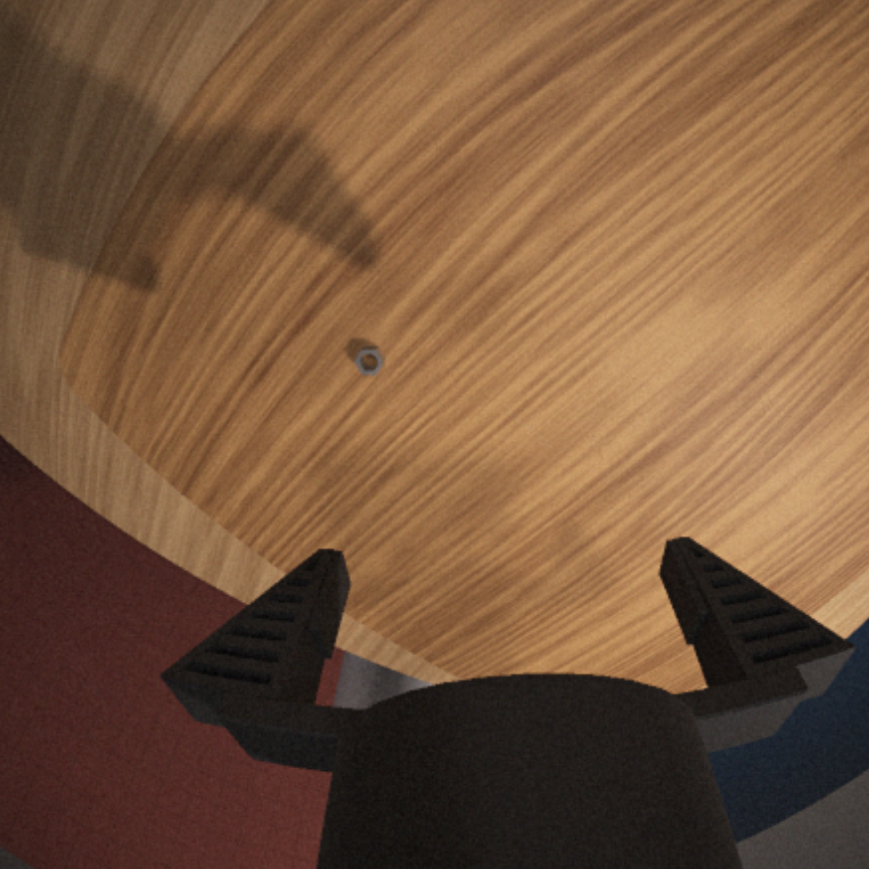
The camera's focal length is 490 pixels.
Estimate how much forward motion is left before the fingertips come level with the nut.
8.6 cm
how far should the hand go to the side and up or down to be in front of the nut
left: 4.9 cm / up: 1.8 cm
What planar nudge makes the fingers point straight at the point at (335, 76)?
left: 5.5 cm / up: 12.5 cm
Would the point at (335, 76) remain out ahead of the end effector after it moves 4 cm forward? (yes/no)
yes
In the camera on the hand, the point at (504, 615) is how much up or down from the gripper center line?
down: 12.2 cm
Forward distance along the approach axis, fingertips to the point at (504, 615)?
9.0 cm
